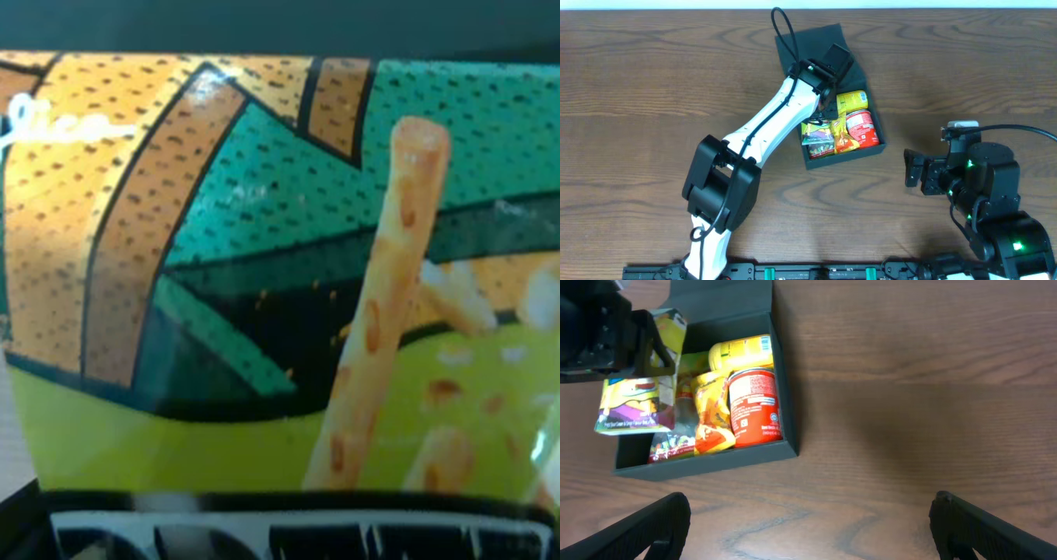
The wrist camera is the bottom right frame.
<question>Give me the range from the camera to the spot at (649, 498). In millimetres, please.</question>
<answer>338 millimetres.</answer>
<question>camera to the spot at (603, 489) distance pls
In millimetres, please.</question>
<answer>349 millimetres.</answer>
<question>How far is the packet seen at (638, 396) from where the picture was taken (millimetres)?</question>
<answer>264 millimetres.</answer>
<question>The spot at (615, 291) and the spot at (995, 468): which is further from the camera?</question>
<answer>The spot at (995, 468).</answer>
